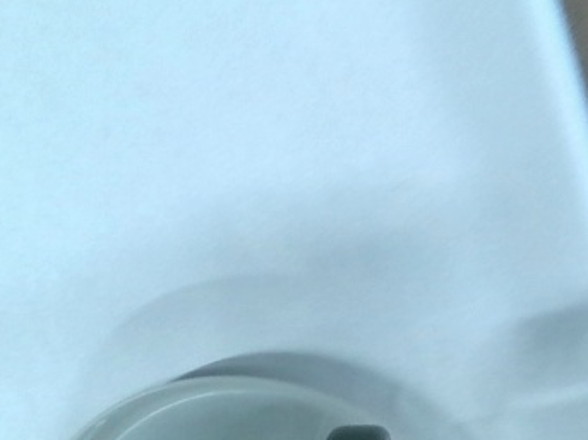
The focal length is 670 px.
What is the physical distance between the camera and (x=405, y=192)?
23.9 cm

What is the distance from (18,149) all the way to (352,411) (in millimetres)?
162

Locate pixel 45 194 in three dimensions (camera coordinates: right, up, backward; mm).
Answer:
(-94, 9, -271)

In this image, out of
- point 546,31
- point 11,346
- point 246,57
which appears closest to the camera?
point 546,31

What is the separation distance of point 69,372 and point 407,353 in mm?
137

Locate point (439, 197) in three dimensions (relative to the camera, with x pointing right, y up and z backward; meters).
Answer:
(0.052, 0.008, -0.236)

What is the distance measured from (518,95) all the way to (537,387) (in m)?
0.107

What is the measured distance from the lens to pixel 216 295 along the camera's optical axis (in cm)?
25.9

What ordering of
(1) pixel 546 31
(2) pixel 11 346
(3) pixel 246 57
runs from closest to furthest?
1. (1) pixel 546 31
2. (3) pixel 246 57
3. (2) pixel 11 346

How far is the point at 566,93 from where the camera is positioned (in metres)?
0.222

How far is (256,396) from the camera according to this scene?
0.253 metres

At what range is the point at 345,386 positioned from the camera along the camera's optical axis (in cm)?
25.1

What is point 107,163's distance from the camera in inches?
10.40

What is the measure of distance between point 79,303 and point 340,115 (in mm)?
127

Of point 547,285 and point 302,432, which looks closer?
point 547,285

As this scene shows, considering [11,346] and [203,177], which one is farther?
[11,346]

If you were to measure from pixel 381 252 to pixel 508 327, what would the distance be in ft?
0.179

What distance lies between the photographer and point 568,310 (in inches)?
8.98

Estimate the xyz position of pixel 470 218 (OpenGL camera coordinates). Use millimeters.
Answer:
(63, 1, -234)

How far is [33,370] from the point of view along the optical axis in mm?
281

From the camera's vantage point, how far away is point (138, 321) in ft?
0.879

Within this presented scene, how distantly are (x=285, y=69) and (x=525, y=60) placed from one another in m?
0.084

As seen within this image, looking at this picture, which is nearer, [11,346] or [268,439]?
[268,439]
